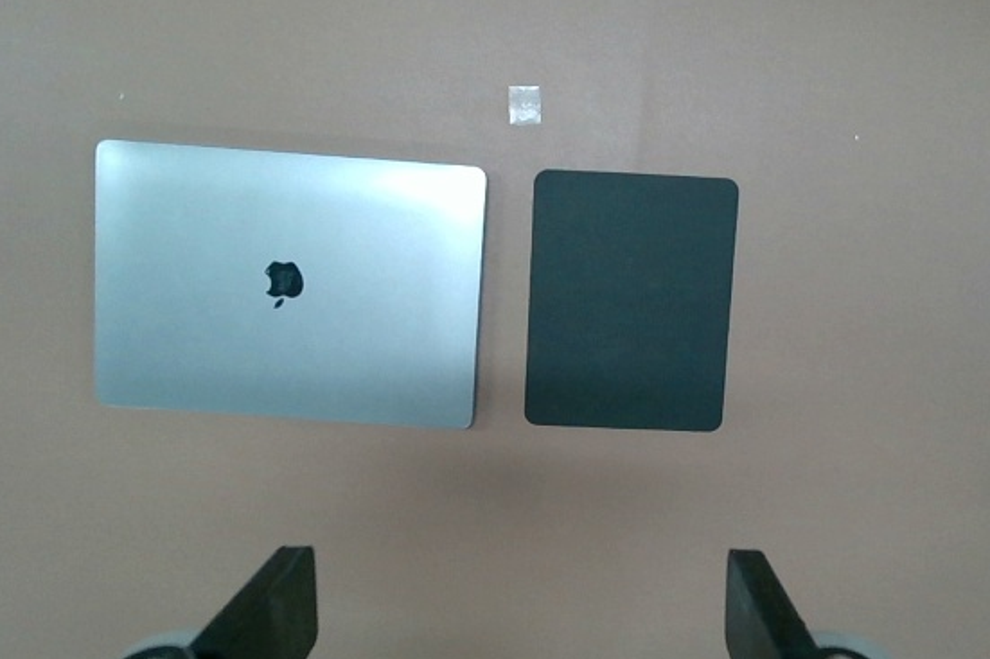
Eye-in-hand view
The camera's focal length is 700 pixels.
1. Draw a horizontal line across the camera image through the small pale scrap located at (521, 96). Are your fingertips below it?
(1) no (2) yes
2
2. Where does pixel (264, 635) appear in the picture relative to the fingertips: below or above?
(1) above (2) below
2
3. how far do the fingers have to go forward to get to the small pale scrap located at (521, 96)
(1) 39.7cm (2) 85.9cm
1
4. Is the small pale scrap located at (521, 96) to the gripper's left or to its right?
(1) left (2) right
1
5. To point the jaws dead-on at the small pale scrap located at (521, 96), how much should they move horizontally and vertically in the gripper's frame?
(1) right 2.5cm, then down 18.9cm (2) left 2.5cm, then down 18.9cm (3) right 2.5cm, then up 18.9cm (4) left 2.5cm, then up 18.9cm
4
